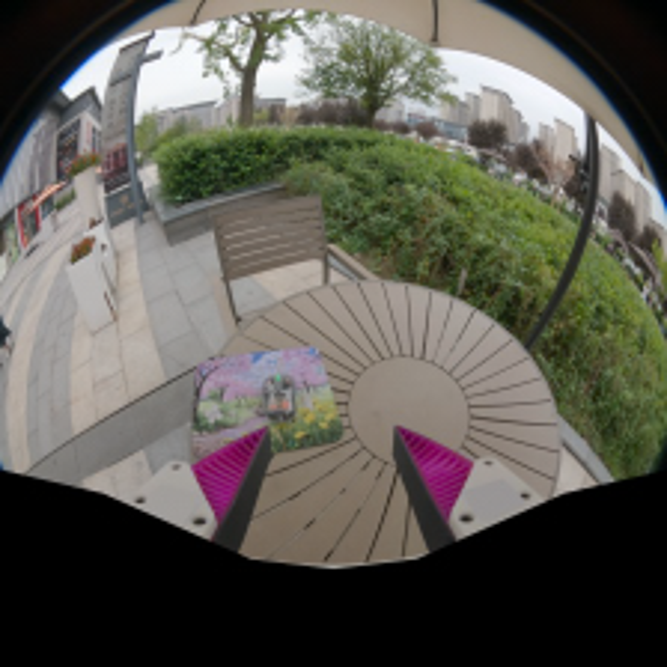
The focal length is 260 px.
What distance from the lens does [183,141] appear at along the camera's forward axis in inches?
81.85

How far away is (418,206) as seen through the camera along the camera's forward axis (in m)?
1.971

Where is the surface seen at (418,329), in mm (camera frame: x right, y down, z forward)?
(212, -9, 633)

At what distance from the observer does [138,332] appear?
1548 millimetres

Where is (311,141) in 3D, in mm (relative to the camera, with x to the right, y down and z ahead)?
(-339, -2849, 3105)

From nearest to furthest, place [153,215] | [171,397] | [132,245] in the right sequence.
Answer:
[171,397] → [132,245] → [153,215]

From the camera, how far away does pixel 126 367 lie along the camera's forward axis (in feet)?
4.323

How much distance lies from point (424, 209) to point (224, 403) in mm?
2134

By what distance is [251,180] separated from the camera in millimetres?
2958

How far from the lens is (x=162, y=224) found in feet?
7.958

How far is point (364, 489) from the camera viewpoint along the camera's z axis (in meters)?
0.361

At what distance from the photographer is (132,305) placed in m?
1.751

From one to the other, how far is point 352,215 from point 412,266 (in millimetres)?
816

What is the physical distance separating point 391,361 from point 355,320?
14.6 cm

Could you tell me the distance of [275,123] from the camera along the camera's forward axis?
3.909 meters

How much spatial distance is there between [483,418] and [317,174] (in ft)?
8.962

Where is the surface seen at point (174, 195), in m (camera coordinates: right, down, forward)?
(-1.990, -1.713, 2.442)

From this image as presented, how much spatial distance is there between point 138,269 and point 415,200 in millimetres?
2860

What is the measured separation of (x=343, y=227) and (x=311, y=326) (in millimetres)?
2103

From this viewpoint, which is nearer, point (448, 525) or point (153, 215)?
point (448, 525)

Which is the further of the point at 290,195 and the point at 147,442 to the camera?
the point at 290,195

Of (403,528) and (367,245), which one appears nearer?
(403,528)

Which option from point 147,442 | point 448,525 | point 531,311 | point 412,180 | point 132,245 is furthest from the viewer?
point 132,245
